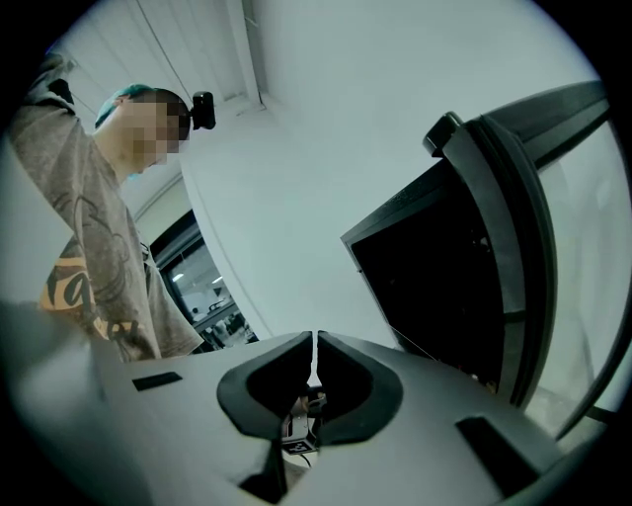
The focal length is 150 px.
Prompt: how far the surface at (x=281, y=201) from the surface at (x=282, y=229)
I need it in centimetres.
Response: 21.7 centimetres

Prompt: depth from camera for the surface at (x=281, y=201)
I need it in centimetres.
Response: 103.9 centimetres

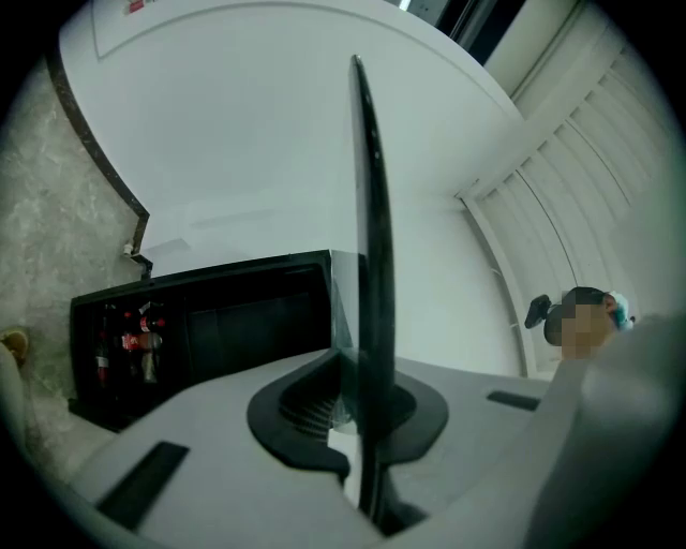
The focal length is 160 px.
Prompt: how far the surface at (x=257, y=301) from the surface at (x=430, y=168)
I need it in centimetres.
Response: 136.4 centimetres

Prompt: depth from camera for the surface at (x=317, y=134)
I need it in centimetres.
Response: 62.4 centimetres

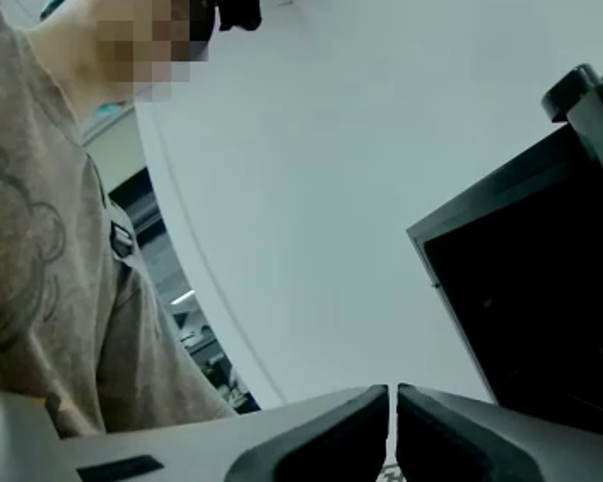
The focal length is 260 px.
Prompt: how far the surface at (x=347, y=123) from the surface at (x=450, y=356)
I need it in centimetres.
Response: 115.0 centimetres

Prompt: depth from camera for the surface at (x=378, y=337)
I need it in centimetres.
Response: 97.8 centimetres

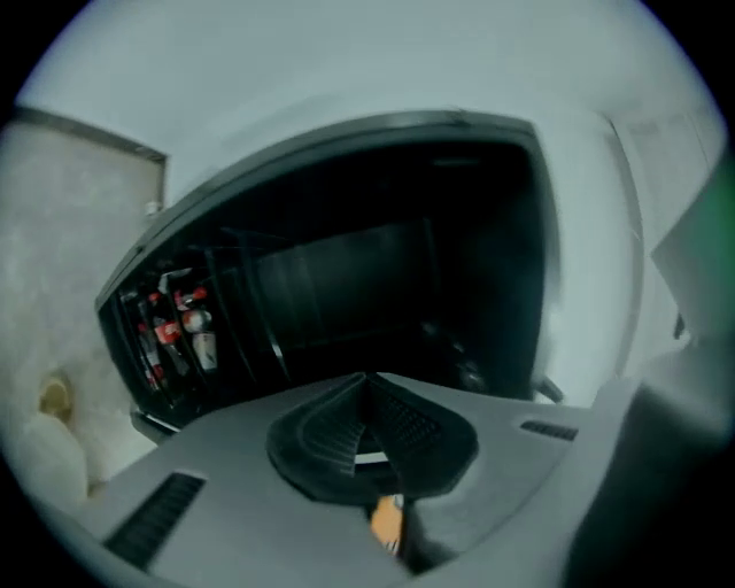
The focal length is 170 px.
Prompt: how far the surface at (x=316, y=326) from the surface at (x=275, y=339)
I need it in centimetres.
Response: 14.3 centimetres

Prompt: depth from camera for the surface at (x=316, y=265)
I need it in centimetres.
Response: 42.4 centimetres

